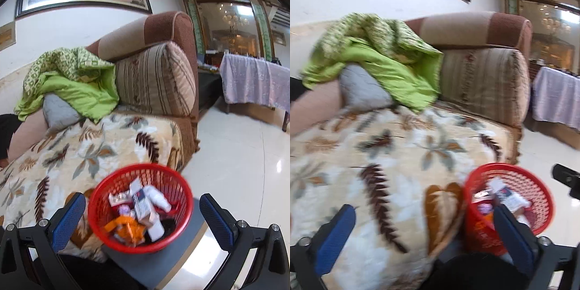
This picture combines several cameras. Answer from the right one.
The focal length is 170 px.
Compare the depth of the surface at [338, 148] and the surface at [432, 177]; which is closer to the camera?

surface at [432, 177]

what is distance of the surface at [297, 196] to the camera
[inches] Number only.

10.3

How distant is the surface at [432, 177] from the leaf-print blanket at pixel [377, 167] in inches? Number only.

5.2

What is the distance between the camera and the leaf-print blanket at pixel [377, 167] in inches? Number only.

14.6

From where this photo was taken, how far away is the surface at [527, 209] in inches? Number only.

12.7

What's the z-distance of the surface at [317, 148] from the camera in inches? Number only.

17.3

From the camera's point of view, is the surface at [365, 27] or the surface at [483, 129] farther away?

surface at [365, 27]

